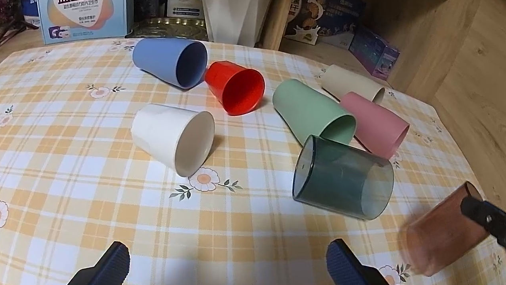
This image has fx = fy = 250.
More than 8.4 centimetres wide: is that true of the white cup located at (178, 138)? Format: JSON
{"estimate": false}
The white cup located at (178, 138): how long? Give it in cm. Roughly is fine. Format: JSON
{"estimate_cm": 8}
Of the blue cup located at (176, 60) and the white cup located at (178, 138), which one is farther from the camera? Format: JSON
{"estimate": "blue cup"}
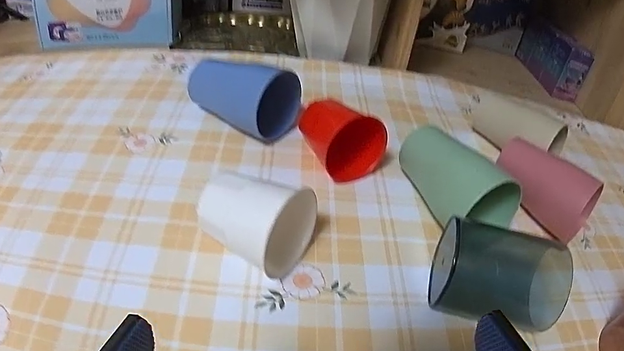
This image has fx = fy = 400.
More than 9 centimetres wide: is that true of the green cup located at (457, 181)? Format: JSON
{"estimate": false}
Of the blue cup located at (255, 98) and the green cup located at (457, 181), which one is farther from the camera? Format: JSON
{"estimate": "blue cup"}
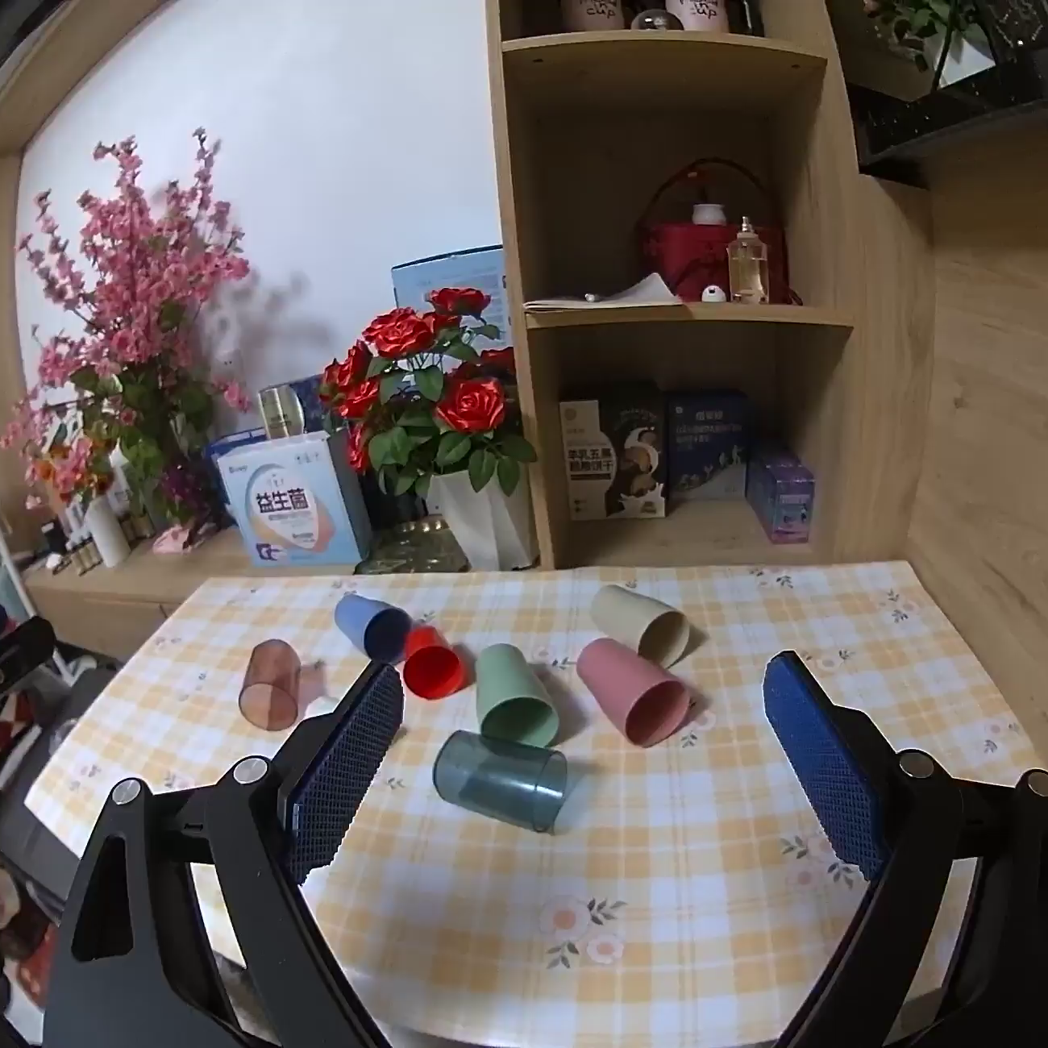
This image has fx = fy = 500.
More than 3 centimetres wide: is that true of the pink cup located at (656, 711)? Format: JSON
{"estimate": true}
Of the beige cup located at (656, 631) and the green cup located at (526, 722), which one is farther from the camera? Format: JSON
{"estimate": "beige cup"}
